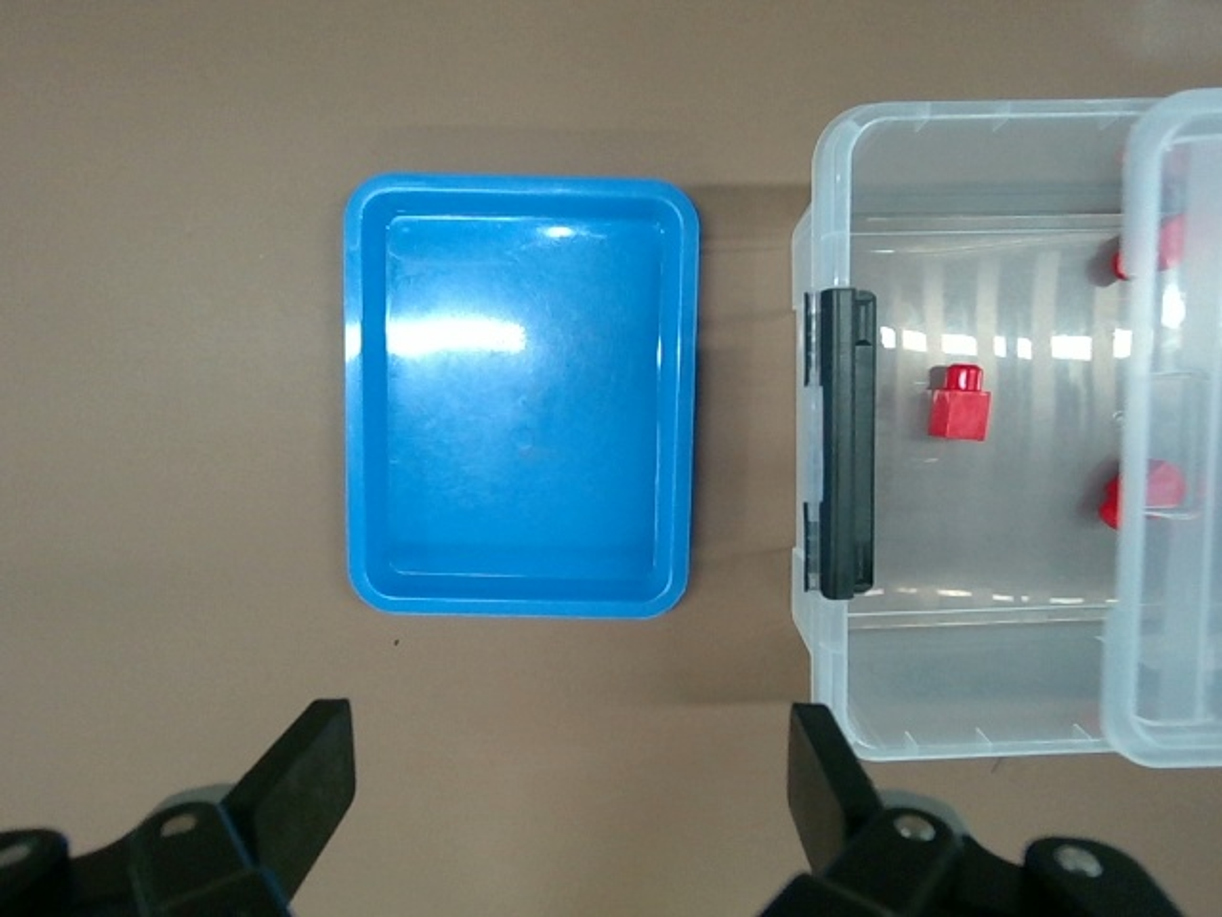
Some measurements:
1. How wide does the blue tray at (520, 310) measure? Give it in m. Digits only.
0.263
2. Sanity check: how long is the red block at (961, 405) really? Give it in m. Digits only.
0.056
